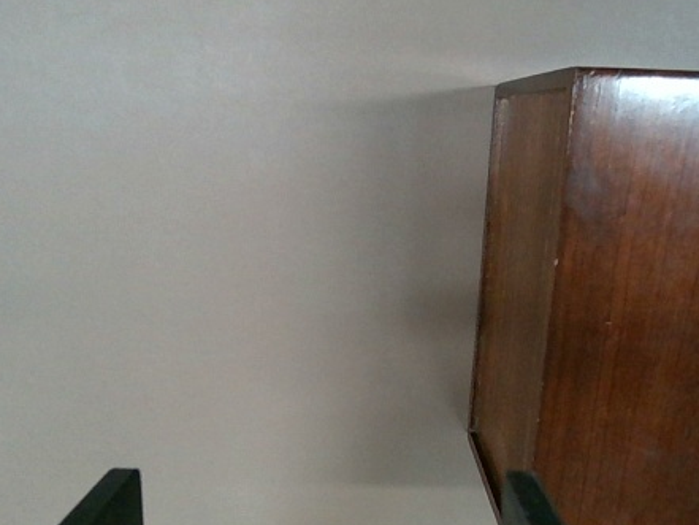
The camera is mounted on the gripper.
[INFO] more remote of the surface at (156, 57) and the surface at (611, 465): the surface at (156, 57)
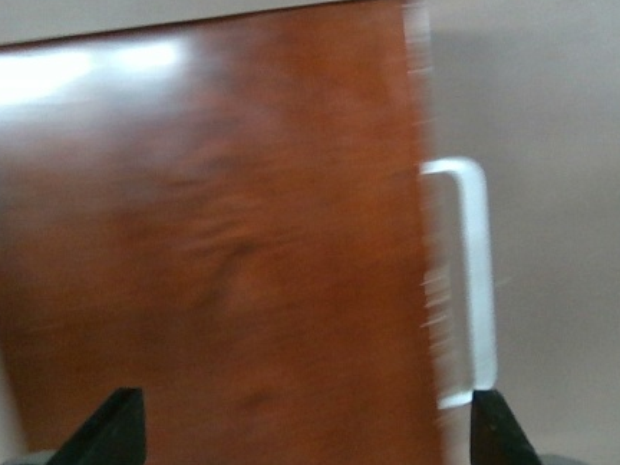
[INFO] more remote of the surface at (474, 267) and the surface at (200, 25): the surface at (474, 267)
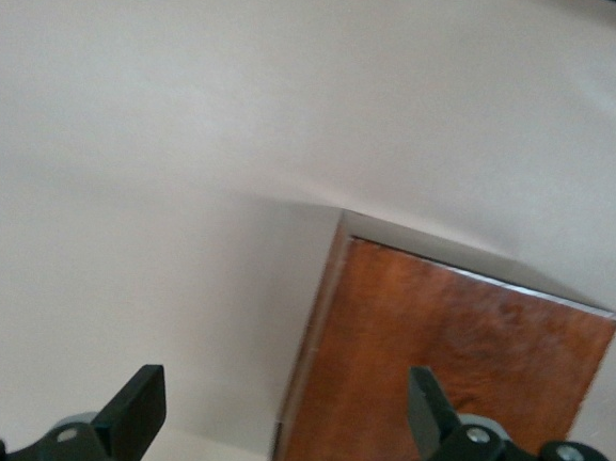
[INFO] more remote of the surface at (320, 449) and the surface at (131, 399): the surface at (320, 449)
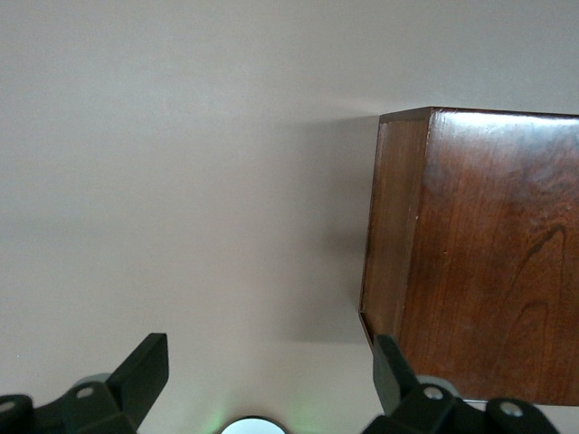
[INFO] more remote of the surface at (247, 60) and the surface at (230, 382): the surface at (230, 382)
